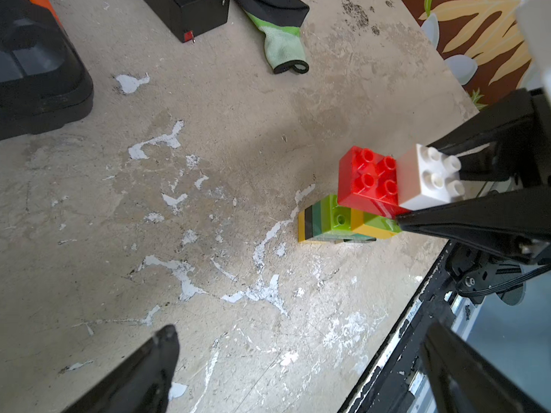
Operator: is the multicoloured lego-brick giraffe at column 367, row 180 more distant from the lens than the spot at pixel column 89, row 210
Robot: no
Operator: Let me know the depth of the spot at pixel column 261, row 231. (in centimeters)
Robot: About 28.0 centimeters from the camera.
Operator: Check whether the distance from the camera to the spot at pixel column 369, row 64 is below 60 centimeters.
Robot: yes
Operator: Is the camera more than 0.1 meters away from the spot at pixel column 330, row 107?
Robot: yes
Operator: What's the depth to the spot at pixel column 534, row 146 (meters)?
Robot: 0.120 meters, roughly.
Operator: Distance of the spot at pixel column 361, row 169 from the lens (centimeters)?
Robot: Close to 15.0 centimeters.
